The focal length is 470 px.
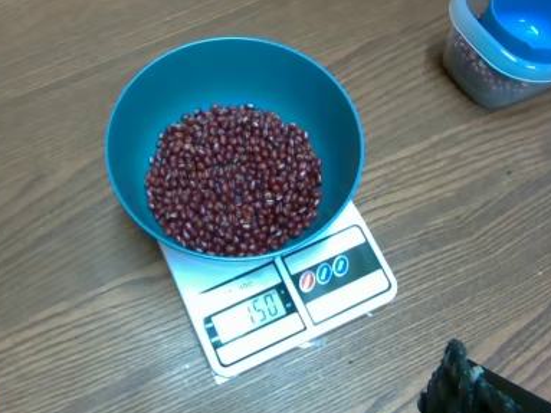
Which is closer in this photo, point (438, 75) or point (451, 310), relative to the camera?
point (451, 310)

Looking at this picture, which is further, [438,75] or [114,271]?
[438,75]

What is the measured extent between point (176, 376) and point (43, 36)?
35.9cm

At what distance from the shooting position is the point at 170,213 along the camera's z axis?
33.2 centimetres

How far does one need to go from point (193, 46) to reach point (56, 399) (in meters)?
0.272

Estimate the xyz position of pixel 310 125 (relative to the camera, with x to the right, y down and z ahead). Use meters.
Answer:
(0.025, -0.061, 0.362)

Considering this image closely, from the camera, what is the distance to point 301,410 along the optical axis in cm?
33.5

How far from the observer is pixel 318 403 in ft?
1.109

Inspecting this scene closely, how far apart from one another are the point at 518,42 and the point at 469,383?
15.19 inches

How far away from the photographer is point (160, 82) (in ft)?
1.093

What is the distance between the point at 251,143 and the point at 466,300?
20.7cm

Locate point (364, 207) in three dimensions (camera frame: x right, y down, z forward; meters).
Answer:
(0.073, 0.001, 0.406)

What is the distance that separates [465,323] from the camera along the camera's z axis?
37.5 centimetres

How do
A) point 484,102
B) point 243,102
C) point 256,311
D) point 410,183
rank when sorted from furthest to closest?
point 484,102 → point 410,183 → point 243,102 → point 256,311

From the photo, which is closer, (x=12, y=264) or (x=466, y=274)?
(x=12, y=264)

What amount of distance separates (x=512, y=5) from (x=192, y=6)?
0.988 ft

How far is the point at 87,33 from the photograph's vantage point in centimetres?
45.6

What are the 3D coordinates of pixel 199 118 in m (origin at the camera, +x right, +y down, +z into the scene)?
(-0.061, -0.069, 0.363)

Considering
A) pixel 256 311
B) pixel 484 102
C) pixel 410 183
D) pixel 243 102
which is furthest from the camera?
pixel 484 102

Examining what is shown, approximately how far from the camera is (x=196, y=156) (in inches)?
13.64

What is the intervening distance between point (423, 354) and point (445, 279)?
6.3cm

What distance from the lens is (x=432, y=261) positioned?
1.290 ft

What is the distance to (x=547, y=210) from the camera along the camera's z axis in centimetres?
42.3
